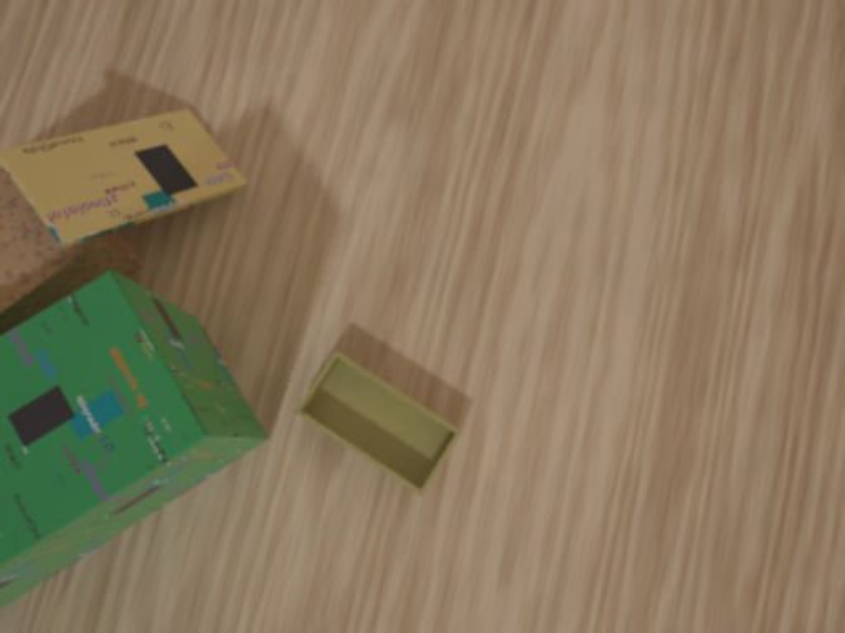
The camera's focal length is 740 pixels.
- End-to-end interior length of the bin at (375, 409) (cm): 6.8 cm
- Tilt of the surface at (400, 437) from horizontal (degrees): 0 degrees
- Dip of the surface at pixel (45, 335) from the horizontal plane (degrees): 0 degrees
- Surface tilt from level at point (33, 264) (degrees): 0 degrees
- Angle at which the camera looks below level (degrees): 80 degrees
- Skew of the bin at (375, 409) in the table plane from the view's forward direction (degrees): 56 degrees
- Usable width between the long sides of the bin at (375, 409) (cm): 3.1 cm
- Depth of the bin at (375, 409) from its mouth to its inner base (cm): 1.4 cm
